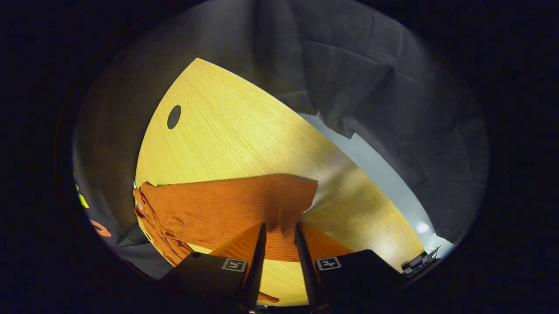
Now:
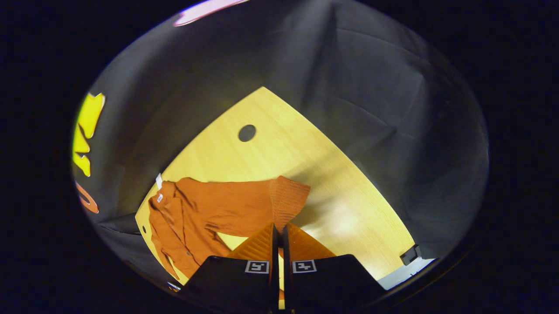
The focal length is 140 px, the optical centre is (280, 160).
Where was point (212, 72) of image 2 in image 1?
[128, 71]
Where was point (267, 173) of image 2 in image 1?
[188, 165]
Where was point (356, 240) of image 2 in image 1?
hidden
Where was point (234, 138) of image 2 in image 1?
[165, 127]
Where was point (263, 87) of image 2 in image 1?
[196, 58]
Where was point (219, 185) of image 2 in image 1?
[161, 185]
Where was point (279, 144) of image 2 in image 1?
[196, 120]
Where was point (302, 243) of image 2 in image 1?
on the gripper
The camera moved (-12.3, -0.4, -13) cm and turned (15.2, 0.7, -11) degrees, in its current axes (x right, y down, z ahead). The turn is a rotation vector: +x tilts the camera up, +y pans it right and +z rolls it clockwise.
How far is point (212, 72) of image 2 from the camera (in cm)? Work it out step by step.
Same point in image 1: (128, 71)
Lens distortion: too large to triangulate
Depth by eye ≈ 26.9 cm
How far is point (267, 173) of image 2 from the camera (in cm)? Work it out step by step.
Same point in image 1: (188, 165)
Lens distortion: too large to triangulate
Depth by eye ≈ 31.2 cm
